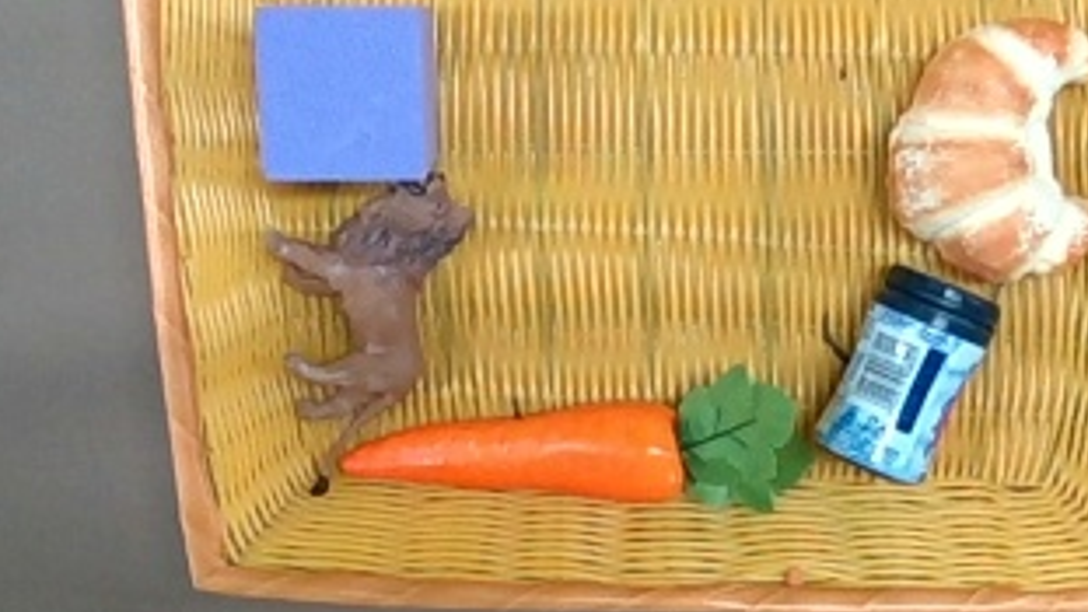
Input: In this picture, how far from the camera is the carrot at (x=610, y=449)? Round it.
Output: Maybe 21 in.
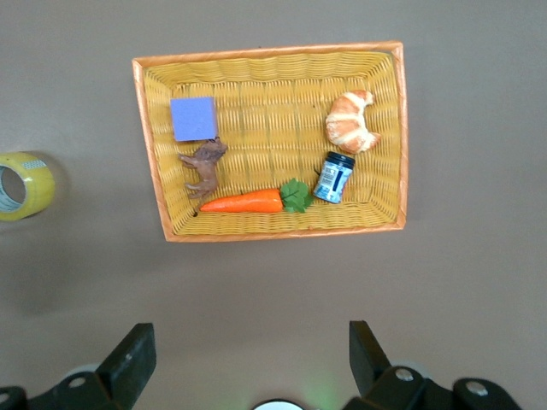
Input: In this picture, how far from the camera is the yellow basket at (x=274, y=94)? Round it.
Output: Maybe 21 in.
